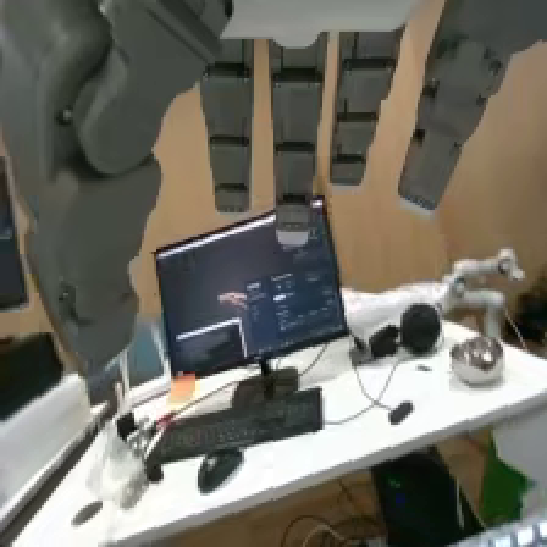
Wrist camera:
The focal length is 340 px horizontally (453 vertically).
Q1. So how far away from us is the keyboard at x=235, y=428 in this picture?
A1. 849mm

Q2. Measure the tilted monitor at x=255, y=294 for me, longest side.
A2. 536mm

Q3. Order the shiny round bowl at x=477, y=360 and the tilted monitor at x=255, y=294 by distance to the camera: which is closest?
A3. the shiny round bowl

